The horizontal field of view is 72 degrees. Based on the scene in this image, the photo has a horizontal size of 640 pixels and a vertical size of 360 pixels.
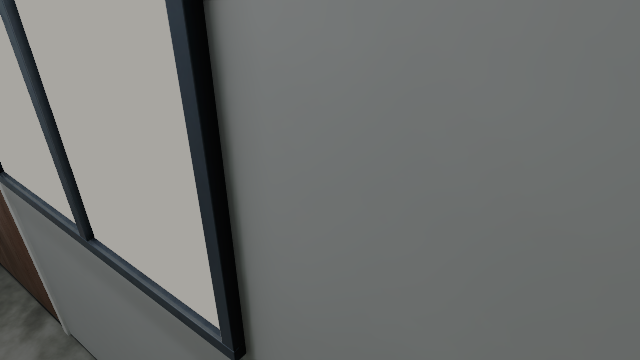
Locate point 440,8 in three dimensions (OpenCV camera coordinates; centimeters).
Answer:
(11.2, -16.0, 41.0)

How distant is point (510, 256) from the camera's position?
47.7 cm

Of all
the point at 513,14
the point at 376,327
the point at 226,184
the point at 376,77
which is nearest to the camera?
the point at 513,14

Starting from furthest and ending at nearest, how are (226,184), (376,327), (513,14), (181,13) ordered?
(226,184)
(376,327)
(181,13)
(513,14)

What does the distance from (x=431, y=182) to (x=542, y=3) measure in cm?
21.0

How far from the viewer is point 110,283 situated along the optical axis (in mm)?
1414

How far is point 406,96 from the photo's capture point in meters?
0.471

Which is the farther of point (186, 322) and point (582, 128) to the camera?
point (186, 322)

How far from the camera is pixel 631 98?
0.349 metres

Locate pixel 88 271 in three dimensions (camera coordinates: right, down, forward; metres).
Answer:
(-0.795, 0.314, 1.511)

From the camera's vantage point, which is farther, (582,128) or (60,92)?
(60,92)

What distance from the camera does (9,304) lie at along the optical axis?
91.69 inches

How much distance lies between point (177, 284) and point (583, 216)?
0.891 metres

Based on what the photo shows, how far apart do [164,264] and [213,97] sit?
53.8cm

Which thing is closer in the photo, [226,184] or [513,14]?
[513,14]

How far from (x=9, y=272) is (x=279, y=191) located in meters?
2.580

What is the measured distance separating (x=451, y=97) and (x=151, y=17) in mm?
476

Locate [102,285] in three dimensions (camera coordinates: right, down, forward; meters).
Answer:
(-0.731, 0.355, 1.480)

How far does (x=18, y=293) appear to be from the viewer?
7.855 feet

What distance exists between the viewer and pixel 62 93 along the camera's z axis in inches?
38.67

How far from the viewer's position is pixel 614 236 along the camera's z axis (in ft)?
1.320

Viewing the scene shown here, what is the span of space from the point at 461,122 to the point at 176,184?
0.578 m

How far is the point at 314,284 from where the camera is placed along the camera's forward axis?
724 mm
